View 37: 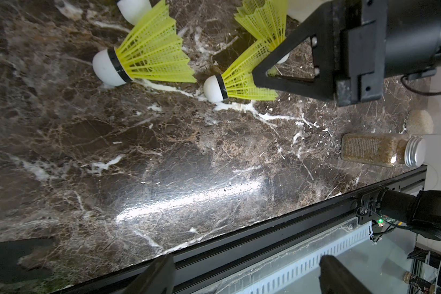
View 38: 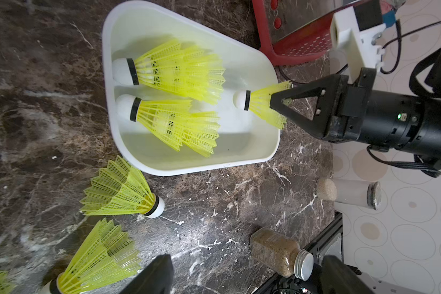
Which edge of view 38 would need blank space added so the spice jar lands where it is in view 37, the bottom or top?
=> bottom
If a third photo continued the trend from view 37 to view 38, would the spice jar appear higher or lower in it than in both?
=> lower
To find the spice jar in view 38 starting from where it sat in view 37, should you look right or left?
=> left
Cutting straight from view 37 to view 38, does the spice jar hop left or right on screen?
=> left
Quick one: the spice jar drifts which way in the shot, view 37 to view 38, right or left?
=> left
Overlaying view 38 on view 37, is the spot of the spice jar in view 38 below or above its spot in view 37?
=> below
